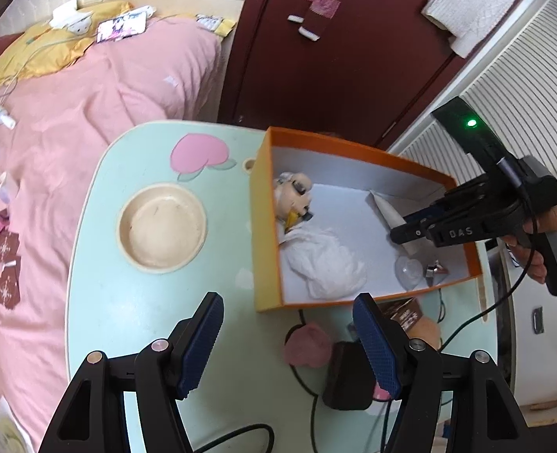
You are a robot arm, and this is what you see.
### Find the depth of the spot at <443, 84>. Report lengths in m.
It's about 0.649 m away.

### From where this photo was taken, how far away is the spot at <189, 384> (m)?
Close to 0.063 m.

### Could you estimate how much farther the spot at <418, 95> is from the camera than the spot at <426, 199> (m)?
It's 0.465 m farther away.

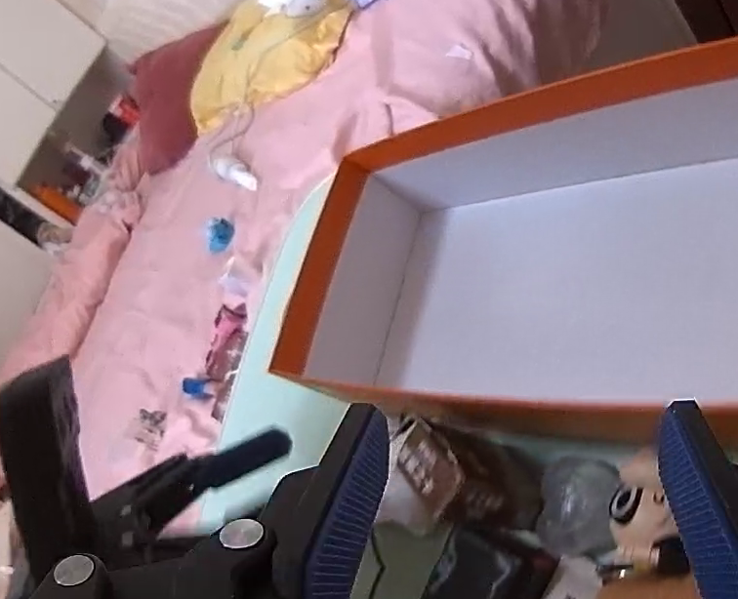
### Find the depth of the spot at <522, 78>. Report lengths in m.
It's about 0.627 m away.

### From where this photo was taken, how far away is the spot at <509, 374> (m)?
Close to 0.263 m.

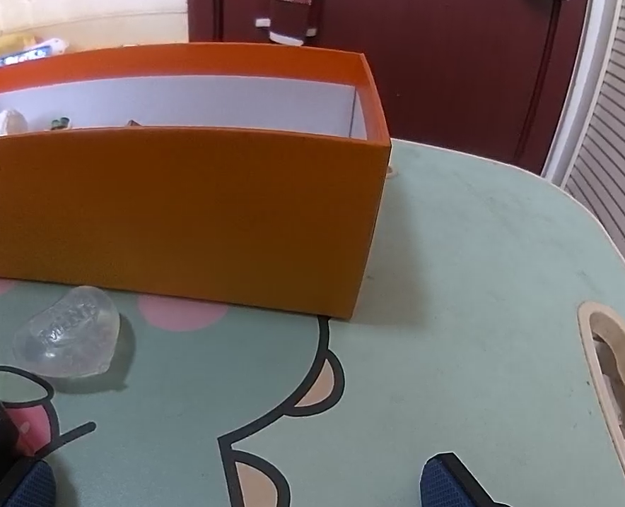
### Find the depth of the spot at <253, 109>. Report lengths in m.
It's about 0.228 m away.

### From where this photo was taken, how far away is the spot at <467, 49> (m)?
Close to 0.771 m.

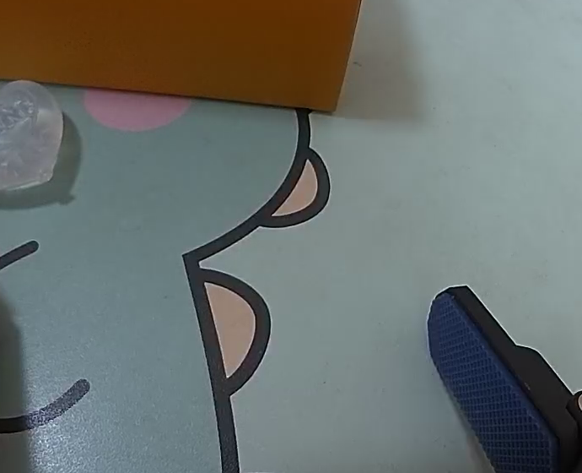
### Find the depth of the spot at <35, 134>. Report lengths in m.
It's about 0.130 m away.

### From where this photo was taken, how far away is the spot at <300, 133> (m)?
Close to 0.150 m.

